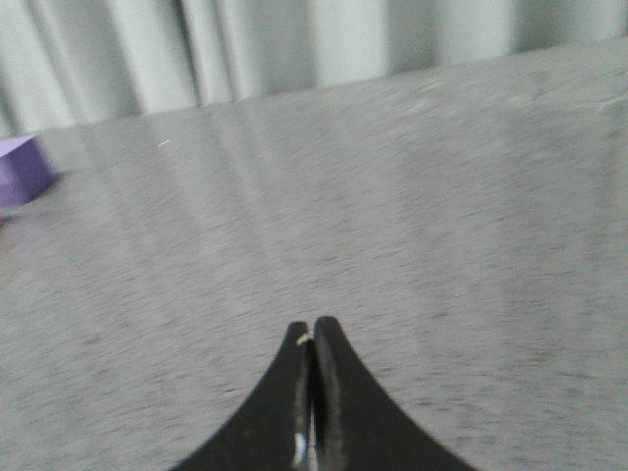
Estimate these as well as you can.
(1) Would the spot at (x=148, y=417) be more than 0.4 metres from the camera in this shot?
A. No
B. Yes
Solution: A.
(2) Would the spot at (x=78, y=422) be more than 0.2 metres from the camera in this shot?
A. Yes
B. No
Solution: A.
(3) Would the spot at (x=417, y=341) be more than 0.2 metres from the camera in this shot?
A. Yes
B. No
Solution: A.
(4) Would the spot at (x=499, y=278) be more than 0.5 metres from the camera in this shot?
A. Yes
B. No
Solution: B.
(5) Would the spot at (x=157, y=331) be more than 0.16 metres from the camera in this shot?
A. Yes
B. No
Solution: A.
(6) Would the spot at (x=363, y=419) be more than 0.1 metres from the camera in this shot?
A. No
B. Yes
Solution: A.
